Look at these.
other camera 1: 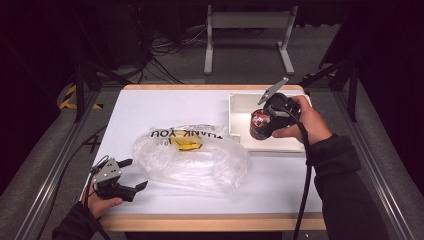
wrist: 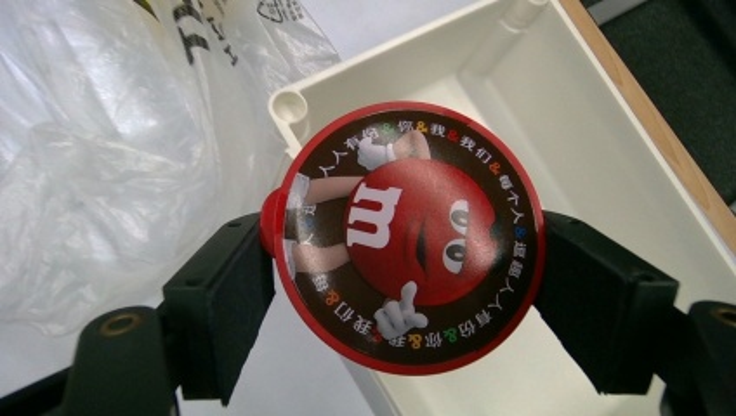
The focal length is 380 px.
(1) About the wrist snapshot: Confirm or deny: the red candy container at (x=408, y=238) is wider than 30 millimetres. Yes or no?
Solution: Yes
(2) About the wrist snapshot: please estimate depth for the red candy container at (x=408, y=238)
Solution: Roughly 84 millimetres
